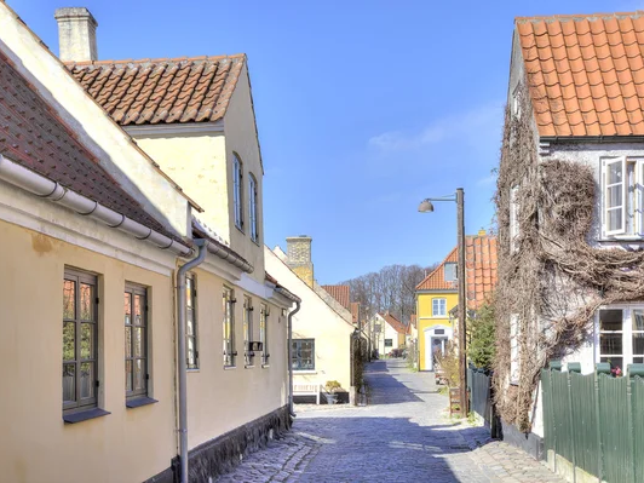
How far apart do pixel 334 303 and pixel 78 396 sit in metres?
28.5

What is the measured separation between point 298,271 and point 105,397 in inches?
1124

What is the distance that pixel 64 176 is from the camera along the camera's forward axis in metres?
7.45

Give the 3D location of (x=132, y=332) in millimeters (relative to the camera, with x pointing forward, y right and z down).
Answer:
(9014, -2077, 995)

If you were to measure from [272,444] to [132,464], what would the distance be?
905cm

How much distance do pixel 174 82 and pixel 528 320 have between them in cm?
728

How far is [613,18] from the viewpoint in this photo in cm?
1518

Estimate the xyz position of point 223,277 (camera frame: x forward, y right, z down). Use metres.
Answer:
(12.93, -1.55, 0.57)

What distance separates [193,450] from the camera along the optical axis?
10.8 m

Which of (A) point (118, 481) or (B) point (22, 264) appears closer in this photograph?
(B) point (22, 264)

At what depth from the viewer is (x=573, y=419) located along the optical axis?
1125 centimetres

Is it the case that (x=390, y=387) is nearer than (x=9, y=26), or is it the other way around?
(x=9, y=26)

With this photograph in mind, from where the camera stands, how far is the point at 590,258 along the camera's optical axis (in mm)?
13050

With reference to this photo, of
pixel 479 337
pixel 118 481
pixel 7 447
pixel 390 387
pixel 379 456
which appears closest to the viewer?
pixel 7 447

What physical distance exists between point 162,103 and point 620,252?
775 centimetres

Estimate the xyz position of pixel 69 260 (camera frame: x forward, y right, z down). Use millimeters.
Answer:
(7101, -2178, 167)

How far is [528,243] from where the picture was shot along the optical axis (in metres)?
13.9

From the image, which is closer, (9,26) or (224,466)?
(9,26)

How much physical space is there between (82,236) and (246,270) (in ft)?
20.9

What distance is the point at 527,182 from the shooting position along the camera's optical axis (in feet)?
46.6

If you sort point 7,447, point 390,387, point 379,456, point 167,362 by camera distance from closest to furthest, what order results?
point 7,447 → point 167,362 → point 379,456 → point 390,387

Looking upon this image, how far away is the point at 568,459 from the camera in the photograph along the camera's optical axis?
37.9 ft

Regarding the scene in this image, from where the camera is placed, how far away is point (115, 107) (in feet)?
44.5
